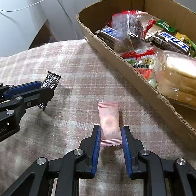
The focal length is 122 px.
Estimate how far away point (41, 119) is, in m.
0.162
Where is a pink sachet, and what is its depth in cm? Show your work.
Position in the image: (109, 119)
Edges: (108, 101), (111, 146)
Size in pixels = sqrt((111 - 108)^2 + (146 - 101)^2) = 45 px
Physical size ≈ 4.7 cm
Depth = focal length * physical size / size in pixels = 122 * 4.7 / 45 = 12.7 cm
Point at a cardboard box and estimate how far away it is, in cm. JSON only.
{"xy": [167, 101], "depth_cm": 8.6}
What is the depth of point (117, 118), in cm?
12.4
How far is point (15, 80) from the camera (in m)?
0.200
